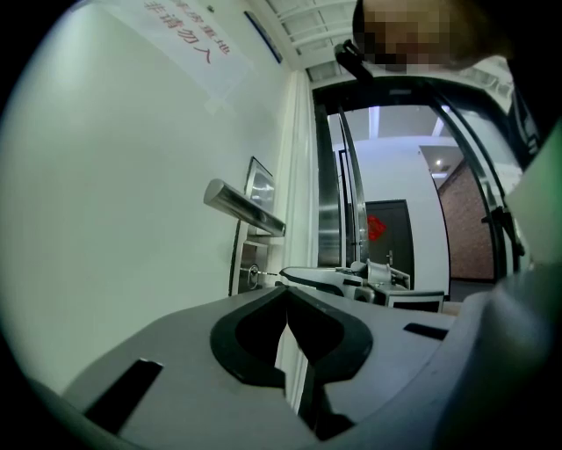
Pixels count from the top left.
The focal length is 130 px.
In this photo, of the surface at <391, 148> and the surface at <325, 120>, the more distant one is the surface at <391, 148>.
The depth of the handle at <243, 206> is 0.112 meters.
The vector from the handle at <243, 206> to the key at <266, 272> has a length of 0.155 meters.
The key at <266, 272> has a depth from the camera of 0.228 meters.
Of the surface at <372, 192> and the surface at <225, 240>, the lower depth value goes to the surface at <225, 240>.
